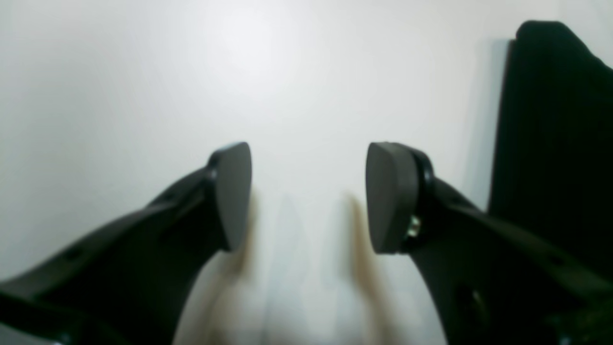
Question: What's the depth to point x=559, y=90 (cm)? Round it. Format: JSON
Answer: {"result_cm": 18}

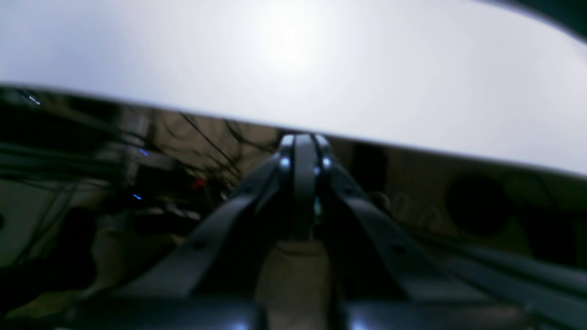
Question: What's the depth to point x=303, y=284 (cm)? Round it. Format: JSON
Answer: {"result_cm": 98}

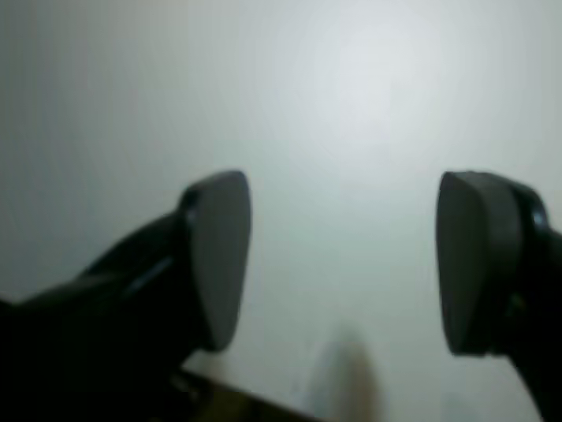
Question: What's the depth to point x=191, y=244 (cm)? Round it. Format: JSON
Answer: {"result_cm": 8}

